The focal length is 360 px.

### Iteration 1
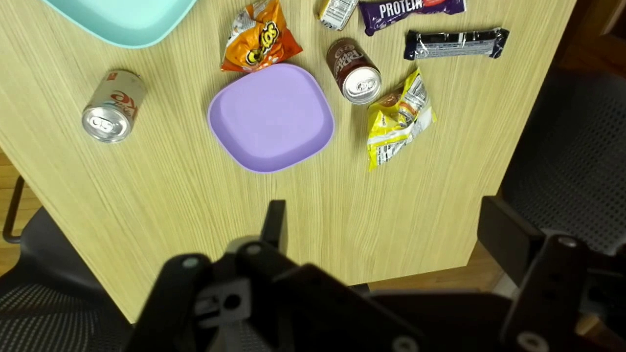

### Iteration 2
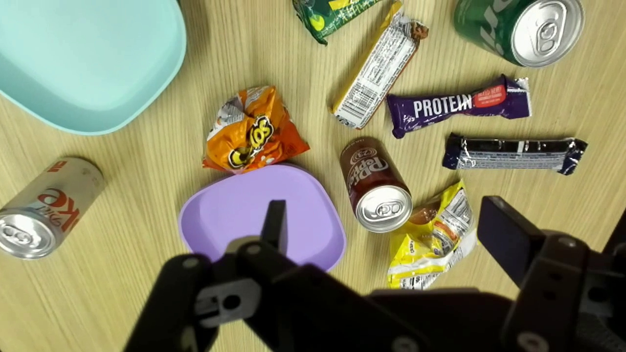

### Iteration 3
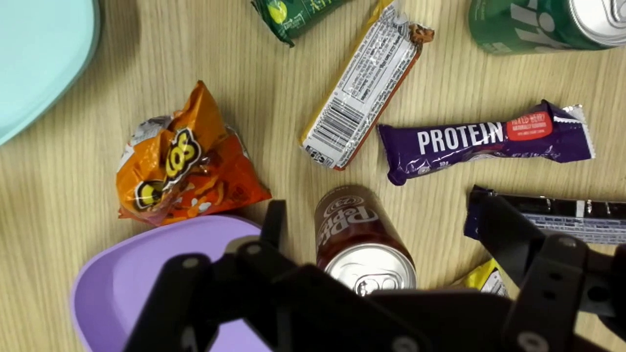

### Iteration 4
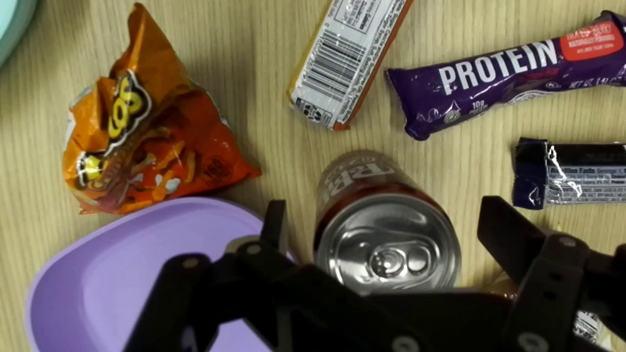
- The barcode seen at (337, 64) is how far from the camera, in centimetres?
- 19.4 cm
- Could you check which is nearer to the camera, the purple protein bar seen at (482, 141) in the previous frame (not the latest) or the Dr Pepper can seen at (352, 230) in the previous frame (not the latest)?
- the Dr Pepper can
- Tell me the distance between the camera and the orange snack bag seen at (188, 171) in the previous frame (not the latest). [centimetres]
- 22.5 cm
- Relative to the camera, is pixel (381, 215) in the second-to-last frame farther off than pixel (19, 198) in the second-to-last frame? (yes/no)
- no
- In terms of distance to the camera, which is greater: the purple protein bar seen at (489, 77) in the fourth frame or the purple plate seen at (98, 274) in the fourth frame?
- the purple plate
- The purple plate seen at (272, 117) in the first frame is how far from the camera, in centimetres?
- 59.2 cm
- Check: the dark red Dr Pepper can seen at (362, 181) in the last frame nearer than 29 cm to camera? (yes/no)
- yes
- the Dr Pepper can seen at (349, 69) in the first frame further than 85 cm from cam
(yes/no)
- no
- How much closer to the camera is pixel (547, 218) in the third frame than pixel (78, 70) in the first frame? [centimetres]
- 21.8 cm
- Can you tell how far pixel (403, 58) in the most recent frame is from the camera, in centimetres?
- 21.6 cm
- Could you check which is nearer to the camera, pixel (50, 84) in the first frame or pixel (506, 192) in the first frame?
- pixel (50, 84) in the first frame
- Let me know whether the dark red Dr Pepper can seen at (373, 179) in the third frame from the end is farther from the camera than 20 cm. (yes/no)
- yes
